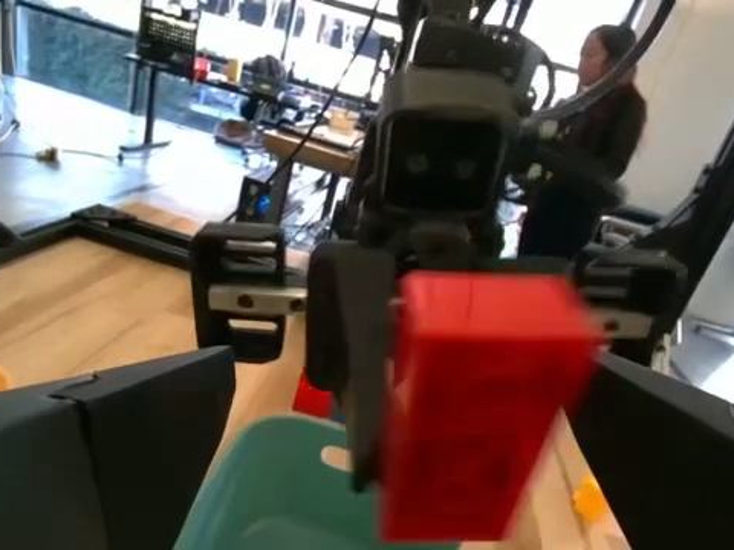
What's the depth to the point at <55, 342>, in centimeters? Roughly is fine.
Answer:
around 44 cm
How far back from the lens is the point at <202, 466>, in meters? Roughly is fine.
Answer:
around 0.09 m
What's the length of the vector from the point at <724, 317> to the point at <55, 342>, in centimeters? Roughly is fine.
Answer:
around 426 cm
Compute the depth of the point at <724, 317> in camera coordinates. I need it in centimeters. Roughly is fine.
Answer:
around 360 cm
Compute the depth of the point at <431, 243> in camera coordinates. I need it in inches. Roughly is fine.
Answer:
around 8 in
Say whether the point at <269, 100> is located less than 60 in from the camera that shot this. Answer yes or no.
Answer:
no
